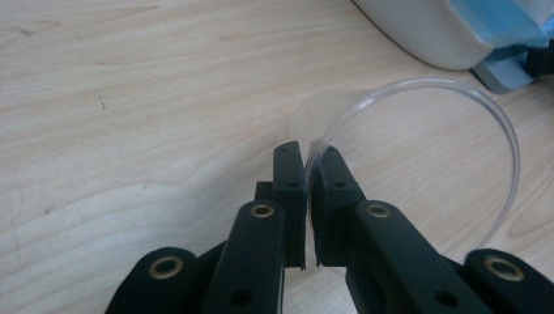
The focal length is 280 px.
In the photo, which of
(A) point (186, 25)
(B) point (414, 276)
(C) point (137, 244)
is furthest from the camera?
(A) point (186, 25)

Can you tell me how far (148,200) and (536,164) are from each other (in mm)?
272

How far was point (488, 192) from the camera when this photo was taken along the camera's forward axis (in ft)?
0.630

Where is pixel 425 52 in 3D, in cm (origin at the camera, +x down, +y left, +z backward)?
(-8.9, -12.7, -24.1)

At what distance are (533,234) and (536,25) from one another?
0.462ft

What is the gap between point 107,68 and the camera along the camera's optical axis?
0.645 feet

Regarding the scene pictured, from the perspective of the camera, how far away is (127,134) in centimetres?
17.5

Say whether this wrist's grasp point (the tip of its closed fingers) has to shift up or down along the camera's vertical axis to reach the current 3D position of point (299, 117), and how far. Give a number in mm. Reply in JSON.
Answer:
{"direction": "up", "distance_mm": 36}

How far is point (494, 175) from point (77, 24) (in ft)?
1.072

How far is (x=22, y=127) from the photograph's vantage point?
0.167 metres

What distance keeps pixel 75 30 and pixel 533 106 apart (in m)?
0.376

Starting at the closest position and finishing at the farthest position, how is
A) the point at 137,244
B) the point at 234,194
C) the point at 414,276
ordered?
the point at 414,276 < the point at 137,244 < the point at 234,194

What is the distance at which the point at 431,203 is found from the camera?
0.182 m

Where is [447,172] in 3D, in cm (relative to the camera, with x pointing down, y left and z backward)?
(1.0, -11.8, -19.6)

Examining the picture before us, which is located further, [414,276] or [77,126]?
[77,126]

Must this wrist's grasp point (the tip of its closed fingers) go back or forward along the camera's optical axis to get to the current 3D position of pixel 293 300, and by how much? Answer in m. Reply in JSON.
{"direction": "forward", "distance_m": 0.029}

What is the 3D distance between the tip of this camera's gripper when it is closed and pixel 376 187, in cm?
8.8

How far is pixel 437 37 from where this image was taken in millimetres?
226

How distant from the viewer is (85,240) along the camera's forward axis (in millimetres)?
143

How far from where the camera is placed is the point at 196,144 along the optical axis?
178 mm

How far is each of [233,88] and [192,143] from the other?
5.3cm

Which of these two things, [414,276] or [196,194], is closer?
[414,276]

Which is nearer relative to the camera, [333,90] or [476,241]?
[476,241]

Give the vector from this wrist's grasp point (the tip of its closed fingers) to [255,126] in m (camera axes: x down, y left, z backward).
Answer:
(-0.028, 0.024, -0.078)

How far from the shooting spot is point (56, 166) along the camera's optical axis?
0.520 feet

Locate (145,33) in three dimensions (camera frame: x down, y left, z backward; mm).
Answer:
(-96, 102, -218)

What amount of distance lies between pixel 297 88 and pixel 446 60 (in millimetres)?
133
